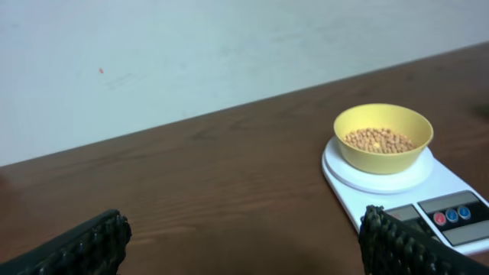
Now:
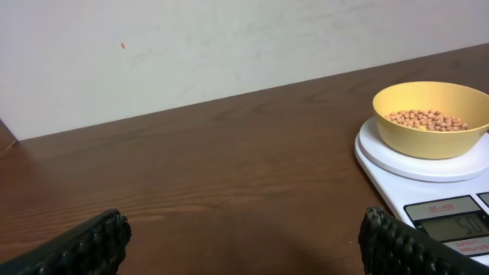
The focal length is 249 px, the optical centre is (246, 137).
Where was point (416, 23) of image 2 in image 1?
[374, 40]
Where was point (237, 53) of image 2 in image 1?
[213, 73]
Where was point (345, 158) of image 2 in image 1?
[314, 173]
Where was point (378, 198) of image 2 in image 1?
[342, 209]
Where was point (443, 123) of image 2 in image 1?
[393, 141]
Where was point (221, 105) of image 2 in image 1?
[201, 122]
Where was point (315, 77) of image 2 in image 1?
[287, 91]
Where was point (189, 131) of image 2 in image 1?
[171, 150]
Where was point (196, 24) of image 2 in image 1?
[172, 48]
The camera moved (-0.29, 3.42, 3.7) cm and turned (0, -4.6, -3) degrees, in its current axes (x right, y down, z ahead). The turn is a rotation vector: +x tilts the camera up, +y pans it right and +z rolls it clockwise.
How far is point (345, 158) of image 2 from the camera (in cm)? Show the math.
In image 1: (314, 173)
Lens distortion: small
With the camera's turn undone = (314, 173) rotated by (0, 4.6, 3) degrees = (334, 178)
Shift in y = 178 - 158 = 20 px
Pixels from centre = 178 - 137 = 41 px
Depth = (focal length · move down - pixels from centre · move ahead) / shift = (249 · 3.42 - 41 · 3.7) / 20 = (851.58 - 151.7) / 20 = 699.88 / 20 = 35.0 cm
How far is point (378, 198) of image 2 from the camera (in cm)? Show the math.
In image 1: (342, 209)
Lens distortion: small
With the camera's turn undone = (342, 209) rotated by (0, 4.6, 3) degrees = (362, 217)
Shift in y = 217 - 198 = 19 px
Pixels from centre = 217 - 137 = 80 px
Depth = (focal length · move down - pixels from centre · move ahead) / shift = (249 · 3.42 - 80 · 3.7) / 19 = (851.58 - 296) / 19 = 555.58 / 19 = 29.2 cm
